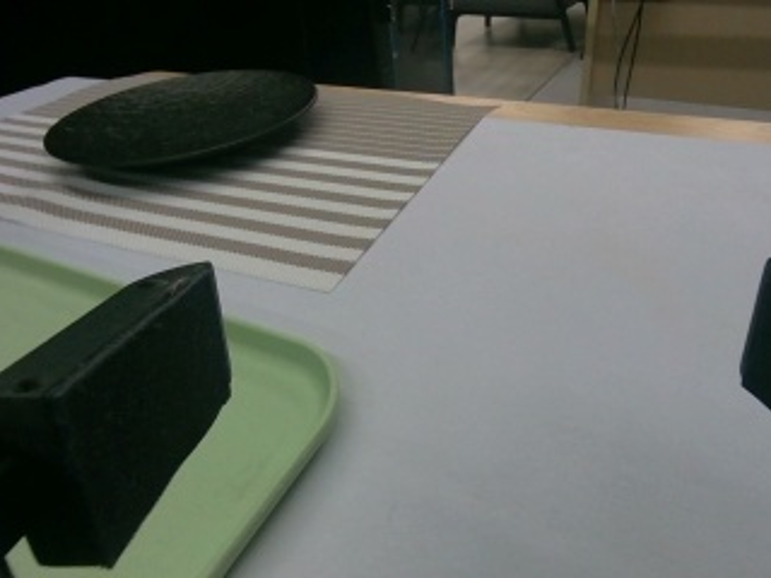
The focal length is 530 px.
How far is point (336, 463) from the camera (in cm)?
18.5
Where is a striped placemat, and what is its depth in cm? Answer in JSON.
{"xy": [280, 210], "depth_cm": 33.0}
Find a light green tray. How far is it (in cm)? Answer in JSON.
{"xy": [13, 295], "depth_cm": 27.0}
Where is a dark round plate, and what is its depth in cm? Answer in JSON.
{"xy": [186, 116], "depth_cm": 45.3}
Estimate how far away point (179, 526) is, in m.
0.17
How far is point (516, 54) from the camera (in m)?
3.18
